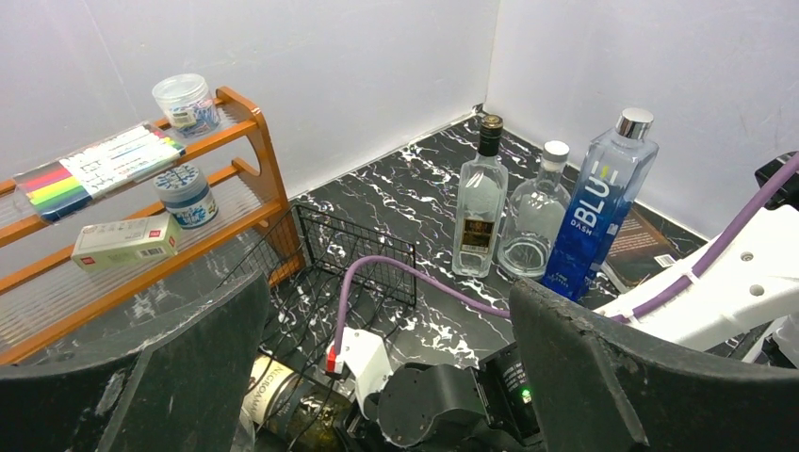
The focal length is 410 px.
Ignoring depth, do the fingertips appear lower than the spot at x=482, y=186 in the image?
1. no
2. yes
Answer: 2
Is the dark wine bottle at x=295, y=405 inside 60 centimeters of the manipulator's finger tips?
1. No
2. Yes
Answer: 2
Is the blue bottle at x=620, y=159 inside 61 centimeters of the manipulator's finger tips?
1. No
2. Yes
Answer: 2
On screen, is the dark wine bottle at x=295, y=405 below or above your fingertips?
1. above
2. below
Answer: 2
